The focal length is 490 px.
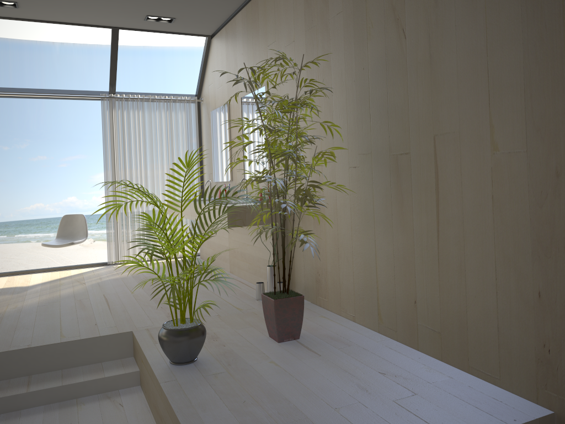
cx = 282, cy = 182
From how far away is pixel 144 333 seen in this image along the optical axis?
3.20 metres

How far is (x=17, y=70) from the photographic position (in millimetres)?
14715

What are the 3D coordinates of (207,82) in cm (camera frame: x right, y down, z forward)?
(-96, -127, 620)

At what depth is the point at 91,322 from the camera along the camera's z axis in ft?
11.6

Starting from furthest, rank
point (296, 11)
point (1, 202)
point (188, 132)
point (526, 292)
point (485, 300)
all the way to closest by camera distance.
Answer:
point (1, 202) > point (188, 132) > point (296, 11) > point (485, 300) > point (526, 292)

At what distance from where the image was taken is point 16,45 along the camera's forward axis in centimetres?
1471

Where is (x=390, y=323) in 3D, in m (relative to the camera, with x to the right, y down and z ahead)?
(0.64, 0.84, 2.92)

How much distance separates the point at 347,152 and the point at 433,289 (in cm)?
110

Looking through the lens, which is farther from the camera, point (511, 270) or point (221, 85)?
point (221, 85)

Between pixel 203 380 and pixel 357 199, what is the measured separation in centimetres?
146

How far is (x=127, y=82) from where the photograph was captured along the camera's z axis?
52.0 feet

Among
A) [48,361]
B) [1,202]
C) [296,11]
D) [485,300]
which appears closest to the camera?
[485,300]

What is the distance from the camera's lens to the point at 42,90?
5764 millimetres

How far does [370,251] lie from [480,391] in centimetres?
109

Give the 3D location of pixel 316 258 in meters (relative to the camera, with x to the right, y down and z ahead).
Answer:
(0.26, 0.57, 3.72)

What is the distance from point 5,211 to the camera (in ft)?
47.6

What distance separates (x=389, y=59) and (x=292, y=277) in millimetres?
2064

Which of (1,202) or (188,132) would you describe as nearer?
(188,132)

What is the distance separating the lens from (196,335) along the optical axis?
2586 mm

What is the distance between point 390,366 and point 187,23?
432cm

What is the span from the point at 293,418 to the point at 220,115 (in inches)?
163

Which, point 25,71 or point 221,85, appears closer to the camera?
point 221,85

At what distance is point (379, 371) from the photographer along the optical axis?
2.43 metres
